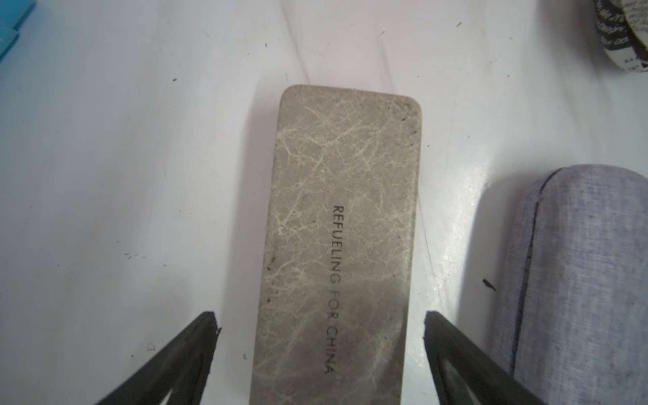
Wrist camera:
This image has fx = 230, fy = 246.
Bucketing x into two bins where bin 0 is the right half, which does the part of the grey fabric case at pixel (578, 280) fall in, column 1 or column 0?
column 0
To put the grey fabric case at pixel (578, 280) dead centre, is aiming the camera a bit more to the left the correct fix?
no
